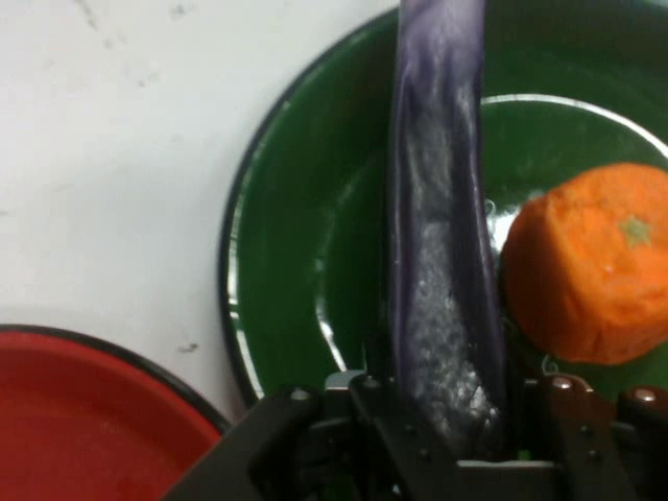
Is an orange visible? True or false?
true
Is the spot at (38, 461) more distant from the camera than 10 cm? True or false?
true
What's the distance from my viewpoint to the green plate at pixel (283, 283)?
25.0 cm
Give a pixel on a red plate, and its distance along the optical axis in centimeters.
(85, 419), 23.1 cm
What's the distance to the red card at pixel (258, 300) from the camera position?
no red card in this image
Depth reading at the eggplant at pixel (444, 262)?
17.3 cm
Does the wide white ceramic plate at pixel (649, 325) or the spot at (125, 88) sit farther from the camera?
wide white ceramic plate not visible
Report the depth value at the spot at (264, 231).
25.3 cm
